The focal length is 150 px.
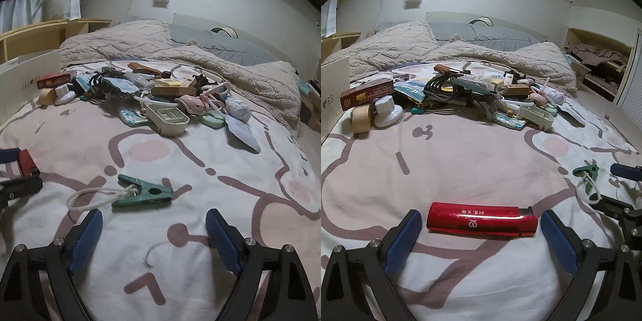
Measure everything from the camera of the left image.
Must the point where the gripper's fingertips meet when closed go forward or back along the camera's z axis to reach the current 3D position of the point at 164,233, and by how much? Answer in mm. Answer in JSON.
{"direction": "back", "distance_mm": 19}

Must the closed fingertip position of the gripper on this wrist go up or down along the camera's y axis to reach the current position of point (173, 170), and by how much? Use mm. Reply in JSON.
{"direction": "up", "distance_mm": 34}

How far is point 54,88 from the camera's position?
0.250 m

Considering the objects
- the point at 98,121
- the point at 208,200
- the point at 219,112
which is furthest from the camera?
the point at 219,112

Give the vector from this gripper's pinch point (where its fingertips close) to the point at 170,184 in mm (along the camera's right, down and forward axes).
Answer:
(13, -22, 18)

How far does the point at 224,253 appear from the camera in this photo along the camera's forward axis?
2.94 inches

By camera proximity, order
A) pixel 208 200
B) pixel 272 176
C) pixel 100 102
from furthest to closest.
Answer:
pixel 100 102
pixel 272 176
pixel 208 200

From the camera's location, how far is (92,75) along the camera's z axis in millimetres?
309

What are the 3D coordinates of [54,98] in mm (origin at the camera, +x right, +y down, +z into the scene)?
(-236, -146, 262)

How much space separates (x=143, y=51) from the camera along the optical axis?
61.6 centimetres

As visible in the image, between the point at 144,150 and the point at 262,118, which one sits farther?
the point at 262,118

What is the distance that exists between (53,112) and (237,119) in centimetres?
36.2

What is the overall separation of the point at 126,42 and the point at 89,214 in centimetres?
81.9

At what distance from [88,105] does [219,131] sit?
0.240 m

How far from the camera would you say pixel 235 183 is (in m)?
0.154

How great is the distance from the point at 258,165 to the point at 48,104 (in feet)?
1.360

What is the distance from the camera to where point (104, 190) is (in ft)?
0.427

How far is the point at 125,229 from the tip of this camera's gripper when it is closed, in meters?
0.033

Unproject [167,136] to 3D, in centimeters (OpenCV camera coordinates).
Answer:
(0.9, -3.1, 20.3)

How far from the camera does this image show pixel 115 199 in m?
0.123

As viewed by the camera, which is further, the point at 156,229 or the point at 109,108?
the point at 109,108

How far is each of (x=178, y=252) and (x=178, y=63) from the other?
1.997ft

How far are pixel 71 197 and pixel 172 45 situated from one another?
0.917 m

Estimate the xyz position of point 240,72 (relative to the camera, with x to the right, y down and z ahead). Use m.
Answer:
(0.287, -0.319, 0.424)

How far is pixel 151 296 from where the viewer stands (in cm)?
6.9

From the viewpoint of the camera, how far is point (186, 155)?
180mm

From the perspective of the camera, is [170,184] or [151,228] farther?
[170,184]
